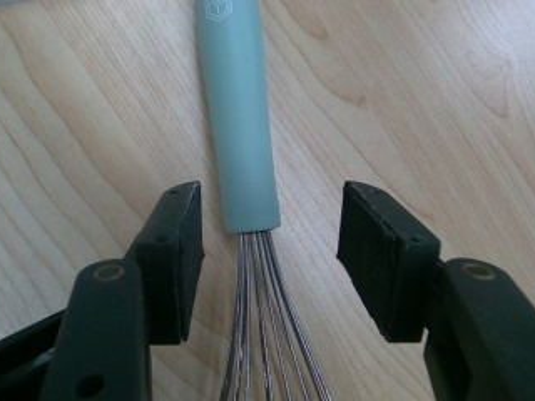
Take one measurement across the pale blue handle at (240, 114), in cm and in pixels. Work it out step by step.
Real size ≈ 2.1 cm
Edges: (210, 117), (265, 112)
Apparent size = √((265 − 210)² + (117 − 112)²) = 55 px
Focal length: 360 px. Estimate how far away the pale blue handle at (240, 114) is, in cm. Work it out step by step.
Depth = focal length × real size ÷ apparent size = 360 × 2.1 ÷ 55 = 13.7 cm
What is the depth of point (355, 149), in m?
0.17
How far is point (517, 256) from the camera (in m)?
0.18
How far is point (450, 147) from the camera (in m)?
0.17
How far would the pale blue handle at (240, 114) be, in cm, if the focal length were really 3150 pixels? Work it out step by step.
Depth = focal length × real size ÷ apparent size = 3150 × 2.1 ÷ 55 = 120.3 cm
